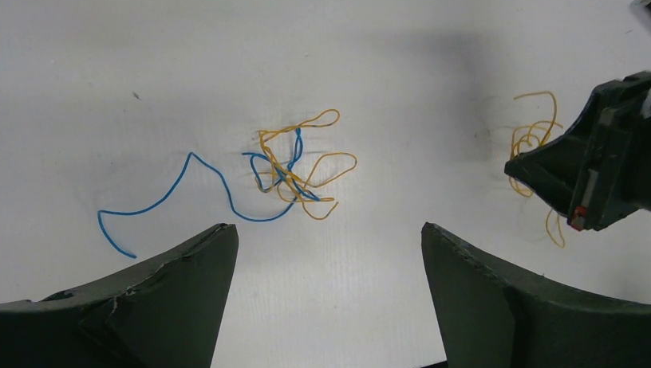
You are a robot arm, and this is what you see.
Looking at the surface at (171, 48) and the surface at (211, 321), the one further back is the surface at (171, 48).
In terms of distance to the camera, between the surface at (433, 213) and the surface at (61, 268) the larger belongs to the surface at (433, 213).
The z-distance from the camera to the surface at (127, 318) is 0.071 m.
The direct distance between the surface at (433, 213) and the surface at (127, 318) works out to 0.309 m.
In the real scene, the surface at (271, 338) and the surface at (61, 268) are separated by 0.175 m, point to point.
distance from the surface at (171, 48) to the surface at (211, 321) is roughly 0.229 m
